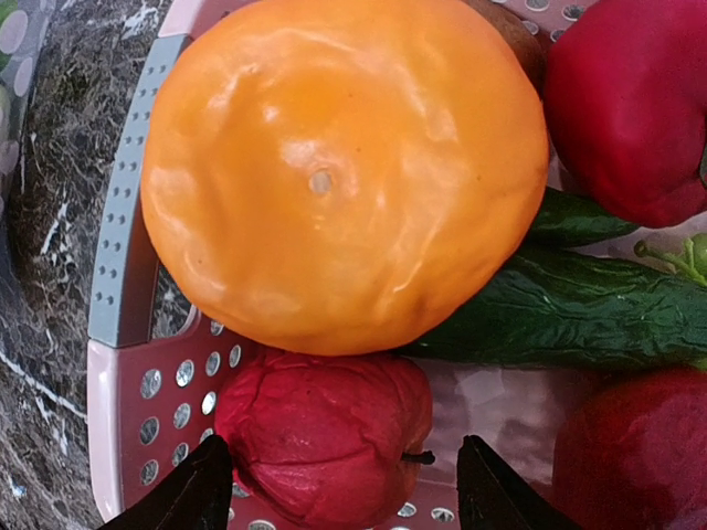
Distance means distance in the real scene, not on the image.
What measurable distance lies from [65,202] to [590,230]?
10.37 inches

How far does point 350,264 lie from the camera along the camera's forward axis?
0.06 metres

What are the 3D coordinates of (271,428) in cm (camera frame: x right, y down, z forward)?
(-1.8, 4.0, 8.7)

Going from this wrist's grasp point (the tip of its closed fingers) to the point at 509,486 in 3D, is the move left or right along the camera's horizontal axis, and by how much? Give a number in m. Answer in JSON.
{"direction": "right", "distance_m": 0.035}

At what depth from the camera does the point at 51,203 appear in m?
0.19

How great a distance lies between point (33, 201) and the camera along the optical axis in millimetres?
192

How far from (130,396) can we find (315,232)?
6.4 cm

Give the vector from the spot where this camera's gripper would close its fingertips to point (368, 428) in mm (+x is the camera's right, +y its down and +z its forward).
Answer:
(6, -12, -7)

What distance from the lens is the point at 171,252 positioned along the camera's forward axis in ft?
0.21

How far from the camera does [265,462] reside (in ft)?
0.27

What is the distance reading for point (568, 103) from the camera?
0.09 metres

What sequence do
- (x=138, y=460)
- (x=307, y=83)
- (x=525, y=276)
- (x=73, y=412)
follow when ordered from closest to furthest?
(x=307, y=83), (x=138, y=460), (x=525, y=276), (x=73, y=412)

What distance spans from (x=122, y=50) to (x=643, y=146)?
264mm

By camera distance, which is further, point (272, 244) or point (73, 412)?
point (73, 412)

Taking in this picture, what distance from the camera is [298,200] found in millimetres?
63

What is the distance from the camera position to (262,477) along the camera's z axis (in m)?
0.08

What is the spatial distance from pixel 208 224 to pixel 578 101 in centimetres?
9.9

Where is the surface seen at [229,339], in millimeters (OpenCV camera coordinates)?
(-37, 24, 117)

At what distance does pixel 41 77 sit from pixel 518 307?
339 mm

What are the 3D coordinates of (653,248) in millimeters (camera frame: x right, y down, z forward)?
(130, -7, 121)

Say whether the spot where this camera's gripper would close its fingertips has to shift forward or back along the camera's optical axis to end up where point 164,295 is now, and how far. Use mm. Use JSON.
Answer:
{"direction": "forward", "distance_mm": 75}

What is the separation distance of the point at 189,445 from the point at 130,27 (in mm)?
242

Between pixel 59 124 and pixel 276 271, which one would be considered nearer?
pixel 276 271

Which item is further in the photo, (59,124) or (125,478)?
(59,124)

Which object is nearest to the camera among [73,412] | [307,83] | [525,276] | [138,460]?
[307,83]

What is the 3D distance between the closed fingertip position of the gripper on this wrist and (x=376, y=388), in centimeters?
2.2

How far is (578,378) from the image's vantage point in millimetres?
132
